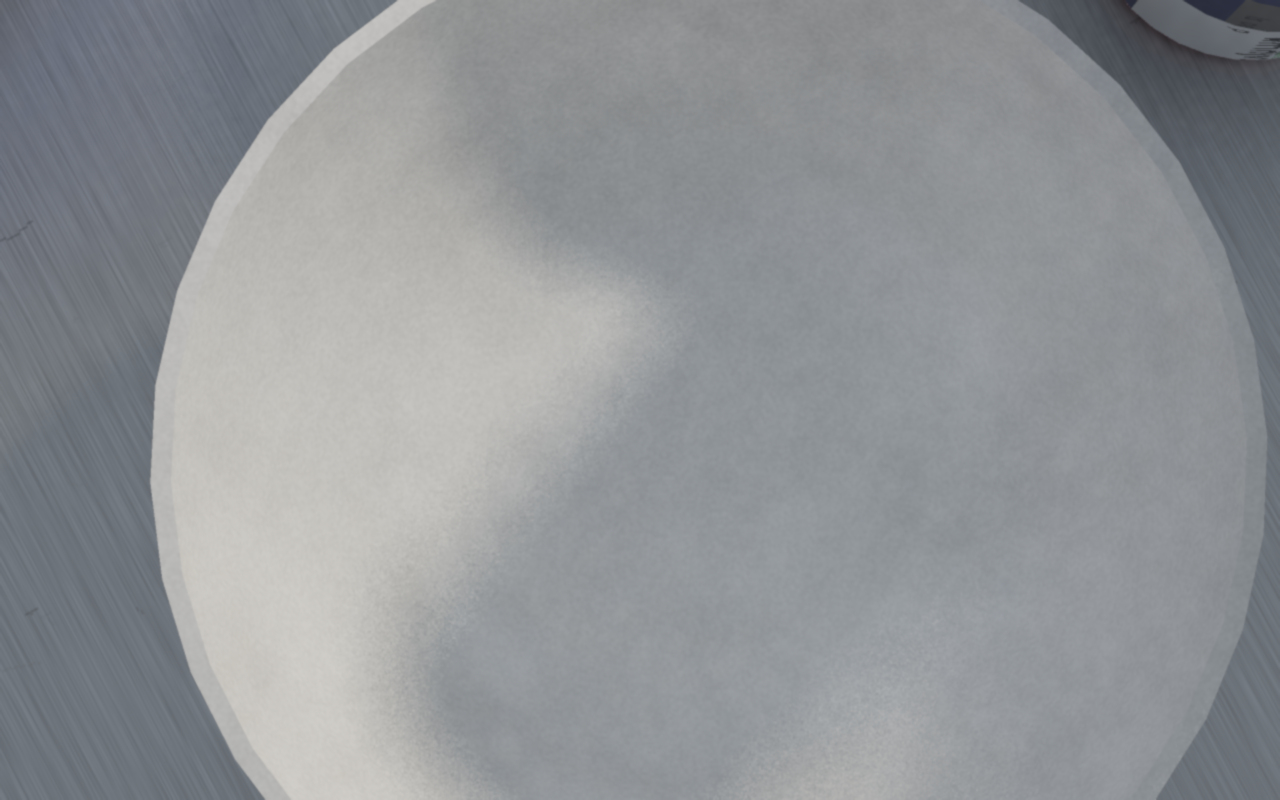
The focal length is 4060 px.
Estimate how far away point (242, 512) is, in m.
0.61
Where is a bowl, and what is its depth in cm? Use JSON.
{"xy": [709, 415], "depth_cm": 64.0}
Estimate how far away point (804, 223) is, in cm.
64.1
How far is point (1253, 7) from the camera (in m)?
0.59
